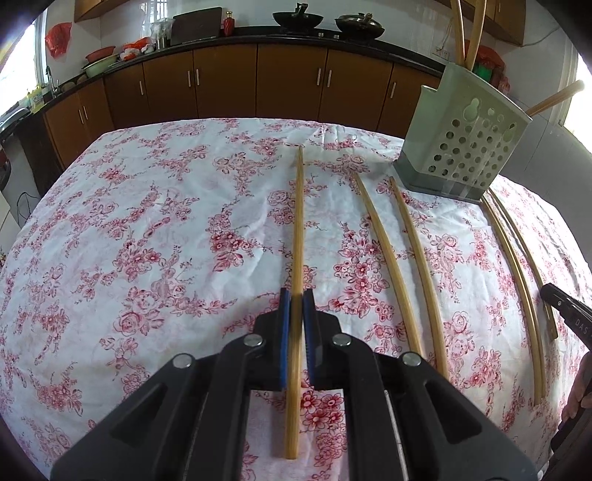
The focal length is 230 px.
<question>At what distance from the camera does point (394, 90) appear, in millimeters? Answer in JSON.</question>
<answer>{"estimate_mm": 1017}</answer>
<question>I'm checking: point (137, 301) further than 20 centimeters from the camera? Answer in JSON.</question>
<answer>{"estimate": false}</answer>
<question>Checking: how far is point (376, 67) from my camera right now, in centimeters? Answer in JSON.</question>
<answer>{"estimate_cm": 92.5}</answer>
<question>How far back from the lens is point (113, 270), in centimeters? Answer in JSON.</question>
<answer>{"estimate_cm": 12.6}</answer>
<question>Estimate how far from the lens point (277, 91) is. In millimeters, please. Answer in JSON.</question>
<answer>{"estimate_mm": 1089}</answer>
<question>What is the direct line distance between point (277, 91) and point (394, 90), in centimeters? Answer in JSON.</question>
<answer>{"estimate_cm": 68.4}</answer>
